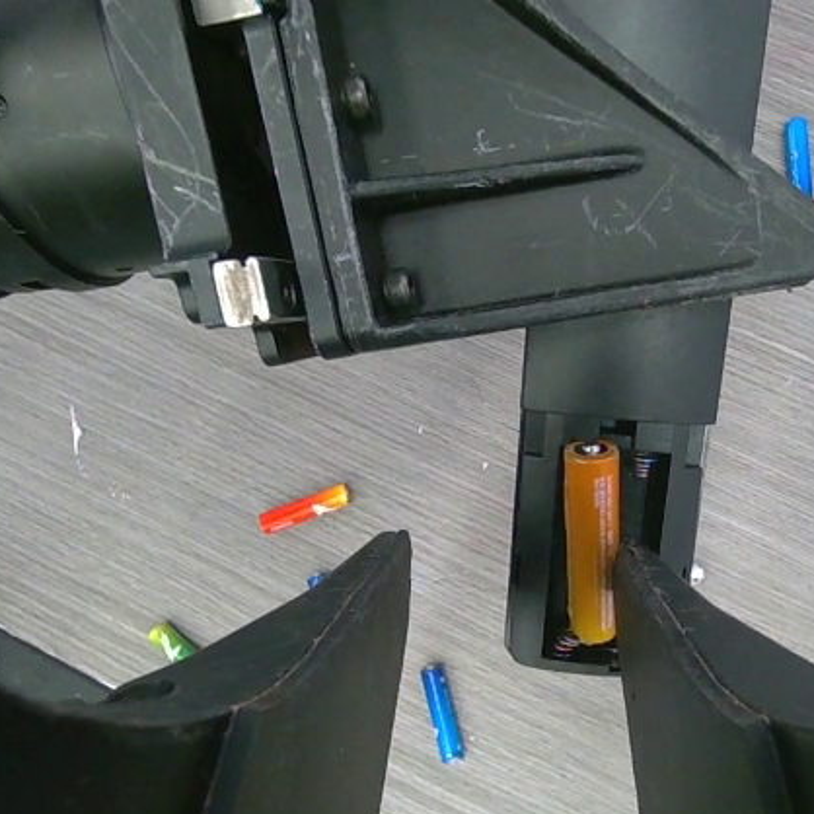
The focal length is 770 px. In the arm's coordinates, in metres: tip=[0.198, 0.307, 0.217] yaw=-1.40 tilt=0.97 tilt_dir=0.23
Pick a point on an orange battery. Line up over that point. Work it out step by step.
Orange battery: at (591, 462)
Spot straight below the gripper: (511, 557)
Error right in the image ≈ 0.015 m
Error up in the image ≈ 0.018 m
Image right, in the arm's axes = (cos(yaw), sin(yaw)) = (cos(-1.40), sin(-1.40)) = (0.170, -0.985)
Image up, in the arm's axes = (-sin(yaw), cos(yaw)) = (0.985, 0.170)
Move = error right × image right + error up × image up = 0.015 × (0.170, -0.985) + 0.018 × (0.985, 0.170) = (0.020, -0.012) m
Target = tip + move = (0.198, 0.307) + (0.020, -0.012) = (0.218, 0.295) m
Length of the move = √(0.020² + (-0.012)²) = 0.023 m
Lined up already (within 0.02 m)? 0.023 ≥ 0.02, so no
